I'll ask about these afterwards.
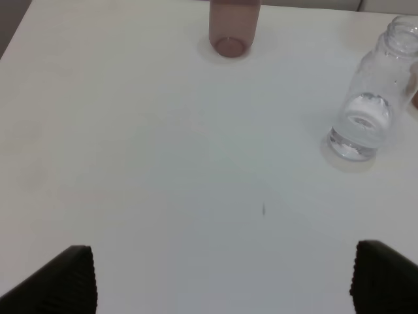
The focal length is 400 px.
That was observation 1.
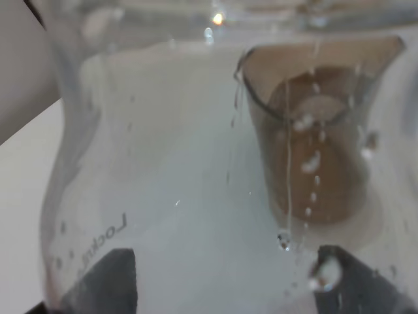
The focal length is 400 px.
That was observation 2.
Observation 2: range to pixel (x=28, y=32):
28.6 centimeters.
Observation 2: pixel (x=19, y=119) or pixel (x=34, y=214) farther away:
Pixel (x=19, y=119).
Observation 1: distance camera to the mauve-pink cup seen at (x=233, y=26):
52.1 centimeters.
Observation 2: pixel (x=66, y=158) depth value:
26.7 centimeters.
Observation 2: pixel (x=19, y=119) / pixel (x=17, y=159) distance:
4.1 centimeters.
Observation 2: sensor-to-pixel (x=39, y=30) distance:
29.0 centimeters.
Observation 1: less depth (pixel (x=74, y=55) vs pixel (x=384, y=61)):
Pixel (x=384, y=61).
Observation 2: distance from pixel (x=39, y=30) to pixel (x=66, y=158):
9.9 centimeters.
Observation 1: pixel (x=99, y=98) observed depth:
49.5 centimeters.
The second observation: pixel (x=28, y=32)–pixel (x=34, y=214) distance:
13.1 centimeters.
